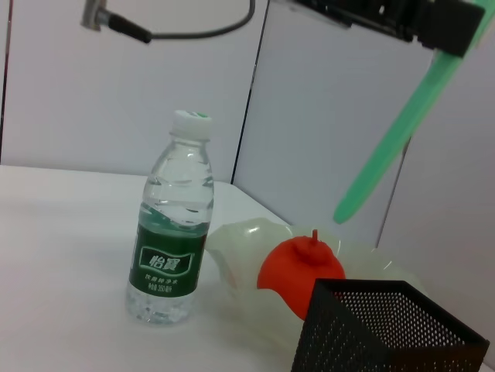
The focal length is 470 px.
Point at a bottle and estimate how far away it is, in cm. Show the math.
Location: (175, 209)
Edge pixels: (153, 323), (195, 113)
Size in pixels = √((195 - 153)² + (323 - 113)²) = 214 px
True size ≈ 17.9 cm
Distance from the camera = focal length × true size / size in pixels = 470 × 17.9 / 214 = 39.3 cm
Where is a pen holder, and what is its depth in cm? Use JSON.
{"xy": [396, 336], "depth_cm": 31.2}
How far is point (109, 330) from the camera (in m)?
0.377
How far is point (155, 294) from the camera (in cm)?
38.8
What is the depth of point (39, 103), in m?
0.734
